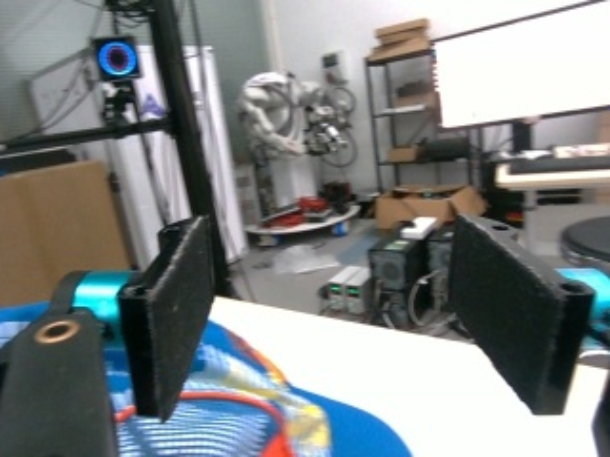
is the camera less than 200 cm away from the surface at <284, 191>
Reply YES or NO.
NO

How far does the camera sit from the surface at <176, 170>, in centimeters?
approximately 167.0 cm

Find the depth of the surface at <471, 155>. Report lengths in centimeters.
approximately 291.0 cm

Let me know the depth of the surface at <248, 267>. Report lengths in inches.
approximately 109.7 in

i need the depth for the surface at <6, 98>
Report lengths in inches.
approximately 87.3 in

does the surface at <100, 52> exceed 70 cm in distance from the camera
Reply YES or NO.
YES

